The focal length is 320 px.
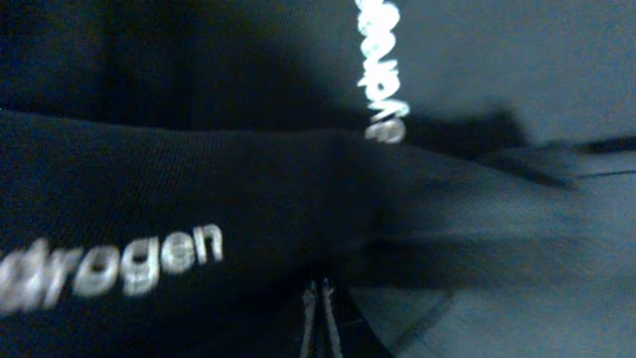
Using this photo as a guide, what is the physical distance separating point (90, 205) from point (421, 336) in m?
0.118

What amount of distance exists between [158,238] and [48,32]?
6.6cm

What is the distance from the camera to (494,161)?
0.422ft

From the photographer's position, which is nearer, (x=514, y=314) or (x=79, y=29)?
(x=79, y=29)

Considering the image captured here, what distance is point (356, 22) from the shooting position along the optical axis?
113mm

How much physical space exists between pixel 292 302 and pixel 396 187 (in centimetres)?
6.1

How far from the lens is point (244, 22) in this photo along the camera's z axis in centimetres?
10.7

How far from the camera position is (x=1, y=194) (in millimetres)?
79

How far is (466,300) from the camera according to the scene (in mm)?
126

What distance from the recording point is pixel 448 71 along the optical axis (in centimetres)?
12.4

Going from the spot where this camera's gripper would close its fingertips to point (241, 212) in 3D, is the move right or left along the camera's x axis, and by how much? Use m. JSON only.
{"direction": "left", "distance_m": 0.024}

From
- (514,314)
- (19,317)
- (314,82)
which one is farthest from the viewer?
(514,314)

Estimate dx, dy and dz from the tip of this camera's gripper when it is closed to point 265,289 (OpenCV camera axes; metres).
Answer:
(-0.016, 0.001, 0.006)

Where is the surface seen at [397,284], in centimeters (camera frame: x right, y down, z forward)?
(2.8, 3.9, 11.8)

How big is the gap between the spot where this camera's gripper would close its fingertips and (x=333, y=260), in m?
0.018

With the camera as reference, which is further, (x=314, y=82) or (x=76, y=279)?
(x=314, y=82)

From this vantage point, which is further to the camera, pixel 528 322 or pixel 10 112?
pixel 528 322

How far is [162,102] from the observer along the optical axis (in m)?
0.105

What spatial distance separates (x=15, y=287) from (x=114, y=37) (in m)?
0.073

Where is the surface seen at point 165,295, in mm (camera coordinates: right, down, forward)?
(-44, 33, 90)

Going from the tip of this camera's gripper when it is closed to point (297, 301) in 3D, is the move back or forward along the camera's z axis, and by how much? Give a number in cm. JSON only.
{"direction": "back", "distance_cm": 2.0}

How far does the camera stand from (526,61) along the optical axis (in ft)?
0.436

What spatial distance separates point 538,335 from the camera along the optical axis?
137 mm

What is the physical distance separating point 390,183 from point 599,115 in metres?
0.104

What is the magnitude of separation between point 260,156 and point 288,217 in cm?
2.2

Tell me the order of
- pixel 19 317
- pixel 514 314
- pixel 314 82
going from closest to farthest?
pixel 19 317 < pixel 314 82 < pixel 514 314

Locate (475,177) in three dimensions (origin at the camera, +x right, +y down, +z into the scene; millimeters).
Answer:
(59, -1, 123)
